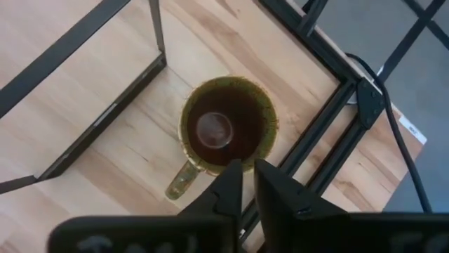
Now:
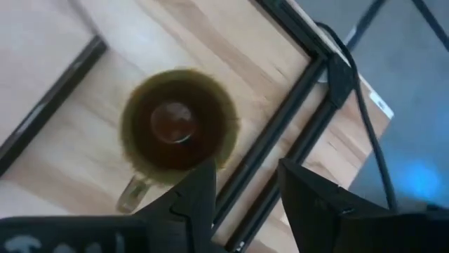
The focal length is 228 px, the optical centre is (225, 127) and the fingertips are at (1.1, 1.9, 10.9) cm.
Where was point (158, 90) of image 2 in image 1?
[209, 95]
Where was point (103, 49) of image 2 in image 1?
[163, 66]
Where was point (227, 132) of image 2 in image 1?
[268, 131]
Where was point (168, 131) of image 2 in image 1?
[210, 138]
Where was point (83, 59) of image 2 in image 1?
[149, 71]
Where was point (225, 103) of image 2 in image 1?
[267, 105]
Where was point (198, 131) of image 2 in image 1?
[235, 138]
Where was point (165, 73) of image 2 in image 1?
[217, 79]
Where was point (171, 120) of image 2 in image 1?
[213, 128]
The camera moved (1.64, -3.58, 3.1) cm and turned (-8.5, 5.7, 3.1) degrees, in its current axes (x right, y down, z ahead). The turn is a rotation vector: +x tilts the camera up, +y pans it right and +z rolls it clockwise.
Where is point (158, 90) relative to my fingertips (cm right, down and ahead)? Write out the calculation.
Match in image 1: (209, 95)
Lens distortion: small
With the camera's turn undone = (209, 95) rotated by (8.5, -5.7, -3.1) degrees = (182, 60)
Disparity in y = 60 - 90 = -30 px
Pixels from centre = 60 - 127 = -67 px
Depth = (focal length × move down - pixels from centre × move ahead) / disparity = (228 × (-3.58) - (-67) × 3.1) / (-30) = (-816.24 - (-207.7)) / (-30) = -608.54 / (-30) = 20.3 cm
Right of the camera = (x - centre x) × depth / focal length = (158 - 225) × 20.3 / 228 = -6.0 cm
Down from the camera = (y - centre y) × depth / focal length = (90 - 127) × 20.3 / 228 = -3.3 cm
Offset = (right, down, depth) - fingertips = (-6.0, -3.3, 20.3) - (1.1, 1.9, 10.9) = (-7.1, -5.2, 9.4) cm
Would closing now pinch that exact spot? no
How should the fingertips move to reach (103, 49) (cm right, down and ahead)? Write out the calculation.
Match in image 1: (163, 66)
Lens distortion: small
With the camera's turn undone = (163, 66) rotated by (8.5, -5.7, -3.1) degrees = (129, 30)
Disparity in x = 129 - 103 = 26 px
Pixels from centre = 129 - 225 = -96 px
Depth = (focal length × move right - pixels from centre × move ahead) / disparity = (228 × 1.64 - (-96) × 3.1) / 26 = (373.92 - (-297.6)) / 26 = 671.52 / 26 = 25.8 cm
Right of the camera = (x - centre x) × depth / focal length = (103 - 225) × 25.8 / 228 = -13.8 cm
Down from the camera = (y - centre y) × depth / focal length = (49 - 127) × 25.8 / 228 = -8.8 cm
Offset = (right, down, depth) - fingertips = (-13.8, -8.8, 25.8) - (1.1, 1.9, 10.9) = (-14.9, -10.7, 14.9) cm
Would closing now pinch that exact spot? no
